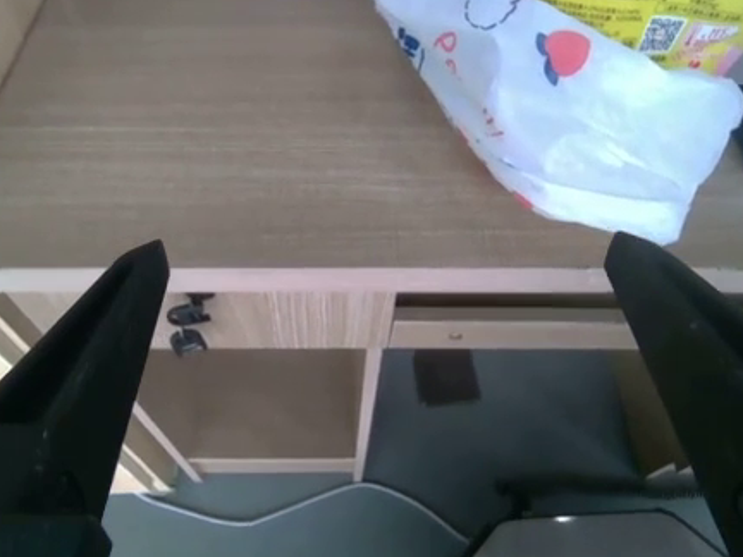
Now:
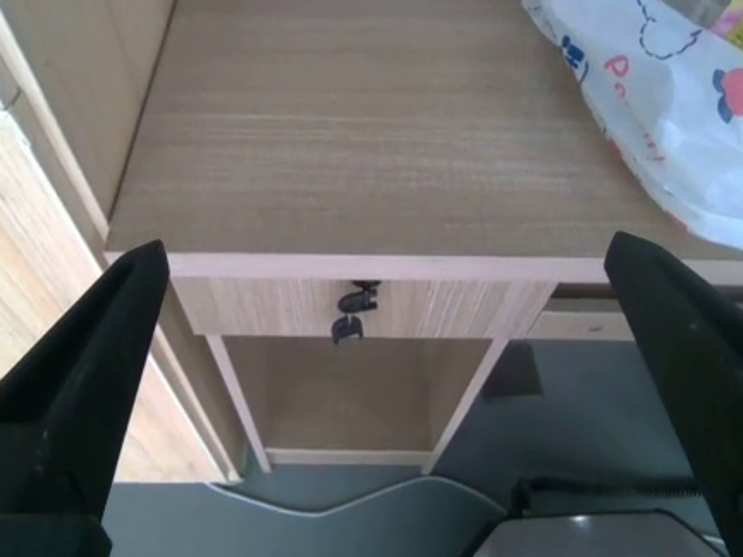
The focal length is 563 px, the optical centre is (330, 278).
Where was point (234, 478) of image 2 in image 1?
[163, 488]
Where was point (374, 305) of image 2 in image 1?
[207, 317]
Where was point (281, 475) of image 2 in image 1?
[212, 484]
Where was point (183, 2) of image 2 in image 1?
[46, 14]
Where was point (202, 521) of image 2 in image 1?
[131, 532]
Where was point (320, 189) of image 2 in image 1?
[144, 202]
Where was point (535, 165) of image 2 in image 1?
[368, 173]
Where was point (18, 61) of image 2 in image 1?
out of view
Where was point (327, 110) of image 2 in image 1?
[168, 122]
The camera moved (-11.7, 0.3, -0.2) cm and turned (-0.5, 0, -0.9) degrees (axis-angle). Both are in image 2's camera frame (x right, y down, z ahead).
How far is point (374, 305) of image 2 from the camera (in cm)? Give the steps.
Match in image 1: (207, 317)
Lens distortion: small
With the camera's turn undone = (207, 317) rotated by (0.5, 0, 0.9) degrees = (207, 310)
Disparity in x = 207 − 374 = -167 px
Pixels from centre = 207 − 330 = -123 px
Depth = (focal length × move right − pixels from centre × move ahead) ÷ disparity = (563 × (-11.7) − (-123) × (-0.2)) ÷ (-167) = (-6587.1 − 24.6) ÷ (-167) = -6611.7 ÷ (-167) = 39.6 cm
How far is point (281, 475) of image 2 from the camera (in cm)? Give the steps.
Match in image 1: (212, 484)
Lens distortion: small
With the camera's turn undone = (212, 484) rotated by (0.5, 0, 0.9) degrees = (209, 477)
Disparity in x = 209 − 281 = -72 px
Pixels from centre = 209 − 330 = -121 px
Depth = (focal length × move right − pixels from centre × move ahead) ÷ disparity = (563 × (-11.7) − (-121) × (-0.2)) ÷ (-72) = (-6587.1 − 24.2) ÷ (-72) = -6611.3 ÷ (-72) = 91.8 cm
